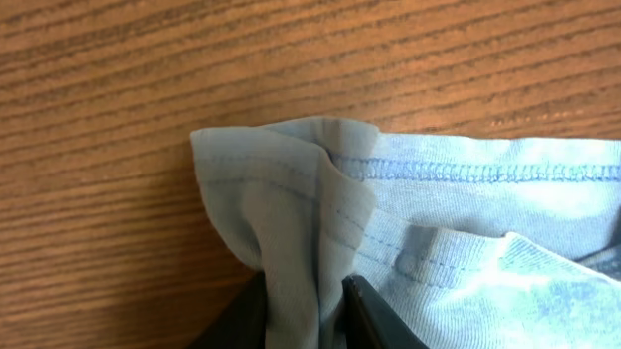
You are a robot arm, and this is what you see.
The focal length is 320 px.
The camera is separated from point (x=532, y=244) by 9.7cm.
From the viewpoint of this photo, point (x=121, y=180) is 10.2cm away.
Point (x=513, y=207) is at a depth of 10.0cm.
The range from the camera to point (x=181, y=174) is 10.2cm.
The estimated depth of point (x=243, y=104) from the camera is 10.5cm.
